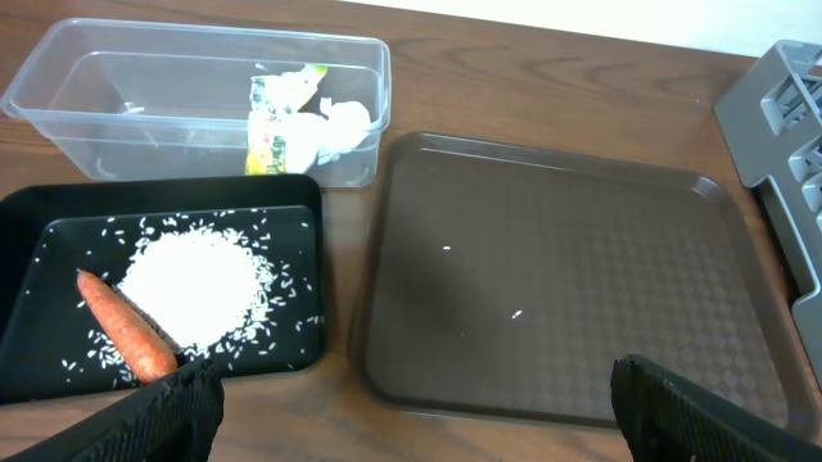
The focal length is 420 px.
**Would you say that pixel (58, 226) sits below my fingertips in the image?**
no

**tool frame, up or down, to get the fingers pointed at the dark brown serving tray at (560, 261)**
down

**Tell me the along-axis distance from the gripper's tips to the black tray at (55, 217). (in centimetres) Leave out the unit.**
28.0

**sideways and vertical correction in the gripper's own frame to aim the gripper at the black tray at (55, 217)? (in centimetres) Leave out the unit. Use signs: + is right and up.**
[-33.5, -8.6]

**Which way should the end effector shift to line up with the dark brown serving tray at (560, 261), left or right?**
right

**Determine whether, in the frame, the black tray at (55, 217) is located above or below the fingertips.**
above

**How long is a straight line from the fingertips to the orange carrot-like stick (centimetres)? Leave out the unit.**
30.1

